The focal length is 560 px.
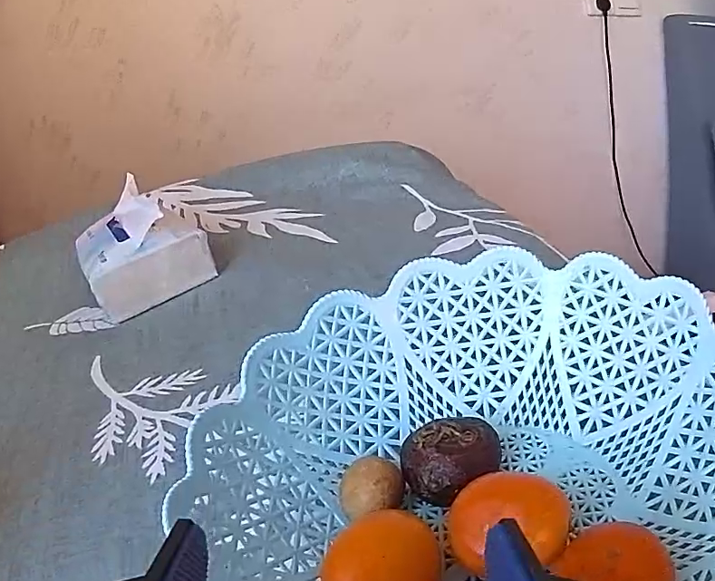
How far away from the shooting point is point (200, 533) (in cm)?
10.6

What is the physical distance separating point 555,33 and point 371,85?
18.59 inches

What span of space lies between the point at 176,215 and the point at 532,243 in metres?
0.266

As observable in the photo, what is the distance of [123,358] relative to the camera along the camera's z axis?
1.128ft

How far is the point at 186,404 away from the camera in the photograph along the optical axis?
0.292m

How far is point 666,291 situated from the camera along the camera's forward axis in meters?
0.200

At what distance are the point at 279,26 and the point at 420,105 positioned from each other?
355mm

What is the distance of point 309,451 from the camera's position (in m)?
0.218

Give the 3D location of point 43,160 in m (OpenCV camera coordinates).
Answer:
(-0.679, -0.313, 1.068)

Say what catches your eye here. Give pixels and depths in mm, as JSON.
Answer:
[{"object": "blue basket", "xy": [665, 359], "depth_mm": 199}]

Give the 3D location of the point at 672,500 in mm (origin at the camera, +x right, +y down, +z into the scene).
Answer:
(117, 72, 170)

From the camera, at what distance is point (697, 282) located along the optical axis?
1.367 meters

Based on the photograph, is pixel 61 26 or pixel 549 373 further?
pixel 61 26

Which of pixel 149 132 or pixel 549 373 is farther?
pixel 149 132

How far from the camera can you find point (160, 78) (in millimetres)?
1069

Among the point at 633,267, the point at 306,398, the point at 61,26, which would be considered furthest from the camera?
the point at 633,267

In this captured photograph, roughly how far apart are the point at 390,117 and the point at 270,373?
1077mm

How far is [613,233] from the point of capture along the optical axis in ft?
4.737
